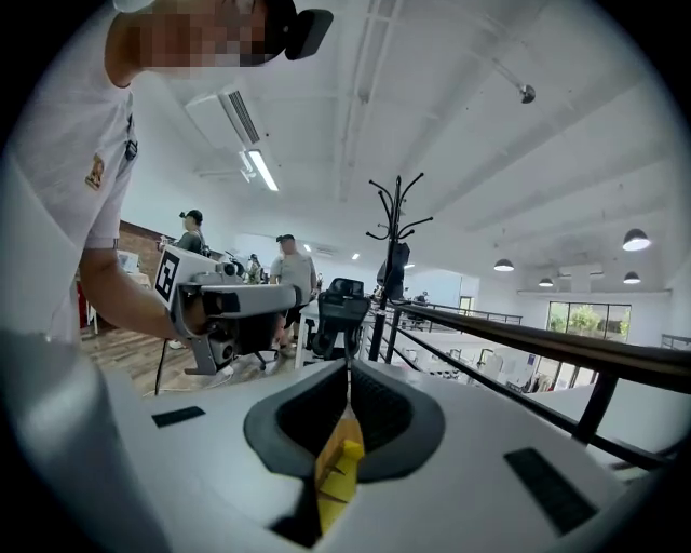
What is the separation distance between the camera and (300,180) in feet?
11.606

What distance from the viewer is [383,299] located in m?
0.780

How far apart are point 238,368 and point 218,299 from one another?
1.811 meters

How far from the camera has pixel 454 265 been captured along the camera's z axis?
4.477 meters

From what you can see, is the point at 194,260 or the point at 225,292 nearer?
the point at 225,292

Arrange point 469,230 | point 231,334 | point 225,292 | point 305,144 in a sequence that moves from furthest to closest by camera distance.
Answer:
point 469,230 > point 305,144 > point 231,334 > point 225,292

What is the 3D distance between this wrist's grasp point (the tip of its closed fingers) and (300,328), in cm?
162.4

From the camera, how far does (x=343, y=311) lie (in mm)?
1532

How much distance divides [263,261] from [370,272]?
2.996 m

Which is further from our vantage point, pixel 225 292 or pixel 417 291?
pixel 417 291

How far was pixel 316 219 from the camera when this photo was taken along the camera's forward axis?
412.7 centimetres

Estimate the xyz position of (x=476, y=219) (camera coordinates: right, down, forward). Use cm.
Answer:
(363.2, -170.8, 375.9)

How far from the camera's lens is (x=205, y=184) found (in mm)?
2730

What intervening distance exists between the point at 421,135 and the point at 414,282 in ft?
12.472

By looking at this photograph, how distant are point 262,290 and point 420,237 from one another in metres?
4.836

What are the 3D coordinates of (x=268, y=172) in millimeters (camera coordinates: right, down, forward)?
(-1469, -2016, 2560)

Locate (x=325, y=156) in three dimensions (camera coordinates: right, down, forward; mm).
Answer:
(-426, -2439, 2752)

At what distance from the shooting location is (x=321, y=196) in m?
4.076

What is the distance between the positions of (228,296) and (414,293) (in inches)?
204.45

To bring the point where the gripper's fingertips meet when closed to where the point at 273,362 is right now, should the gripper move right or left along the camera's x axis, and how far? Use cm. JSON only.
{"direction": "left", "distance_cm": 84.0}

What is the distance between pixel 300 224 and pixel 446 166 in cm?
361.6

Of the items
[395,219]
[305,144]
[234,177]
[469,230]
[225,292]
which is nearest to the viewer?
[225,292]

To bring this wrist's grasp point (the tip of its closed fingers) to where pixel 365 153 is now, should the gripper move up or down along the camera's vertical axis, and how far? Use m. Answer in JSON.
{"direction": "up", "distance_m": 2.471}

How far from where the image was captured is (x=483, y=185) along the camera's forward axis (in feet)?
8.702

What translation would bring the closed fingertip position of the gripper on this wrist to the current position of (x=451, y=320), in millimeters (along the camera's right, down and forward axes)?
(488, 130, 565)

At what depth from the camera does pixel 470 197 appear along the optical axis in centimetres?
311.7
